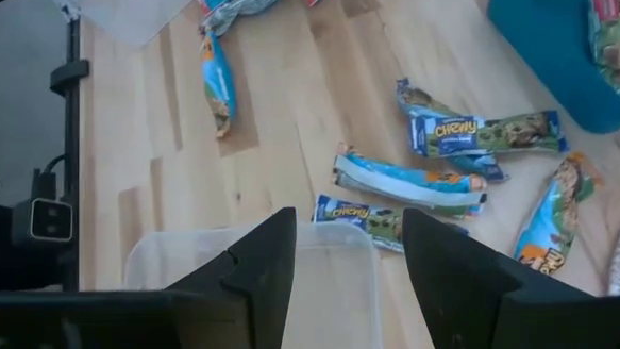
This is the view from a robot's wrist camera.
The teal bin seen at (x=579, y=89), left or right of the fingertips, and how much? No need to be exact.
0.20 metres to the right

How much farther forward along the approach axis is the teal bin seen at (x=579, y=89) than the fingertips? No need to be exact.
0.18 metres

